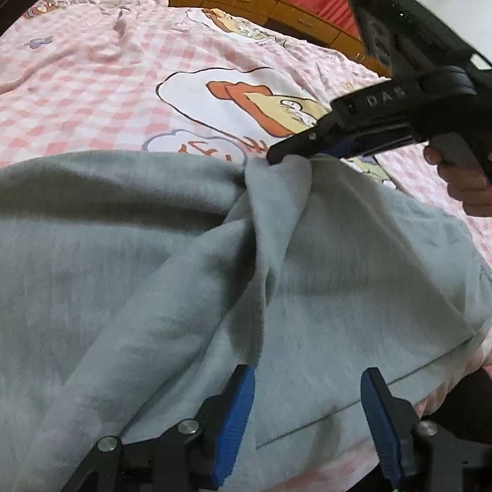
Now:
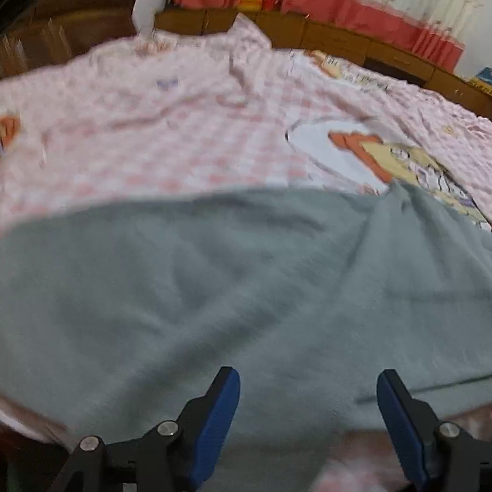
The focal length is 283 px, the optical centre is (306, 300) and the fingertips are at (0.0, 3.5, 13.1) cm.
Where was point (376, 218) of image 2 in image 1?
[256, 189]
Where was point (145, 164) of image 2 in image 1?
out of view
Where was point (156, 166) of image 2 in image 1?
out of view
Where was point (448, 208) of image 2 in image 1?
[348, 164]
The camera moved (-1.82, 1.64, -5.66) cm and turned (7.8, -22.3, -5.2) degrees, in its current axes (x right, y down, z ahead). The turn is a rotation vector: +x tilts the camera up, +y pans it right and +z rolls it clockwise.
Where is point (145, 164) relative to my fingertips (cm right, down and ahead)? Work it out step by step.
In image 1: out of view, so can't triangulate
Depth ~ 21.7 cm
Right of the camera ~ -15.4 cm
Down from the camera ~ -13.0 cm
From the fingertips = (right, down, depth) - fingertips = (-15.4, -13.0, 21.7) - (0.0, 3.5, 13.1) = (-15.4, -16.5, 8.6) cm
If I closed now, would that point be between the fingertips? no
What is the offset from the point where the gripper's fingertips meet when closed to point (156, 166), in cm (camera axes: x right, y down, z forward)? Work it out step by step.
In image 1: out of view, so can't triangulate
Depth ~ 21.8 cm
Right of the camera ~ -14.2 cm
Down from the camera ~ -12.6 cm
From the fingertips = (right, down, depth) - fingertips = (-14.2, -12.6, 21.8) - (0.0, 3.5, 13.1) = (-14.2, -16.1, 8.7) cm
If I closed now, would that point be between the fingertips? no
